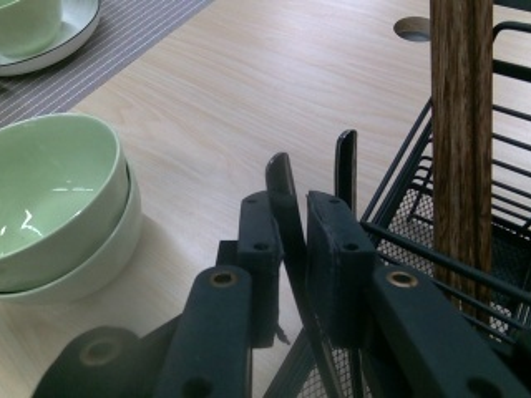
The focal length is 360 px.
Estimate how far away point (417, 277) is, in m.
0.072
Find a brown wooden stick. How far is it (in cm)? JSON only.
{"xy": [460, 17], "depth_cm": 14.3}
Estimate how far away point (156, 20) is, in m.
0.451
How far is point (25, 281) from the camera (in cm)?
18.4
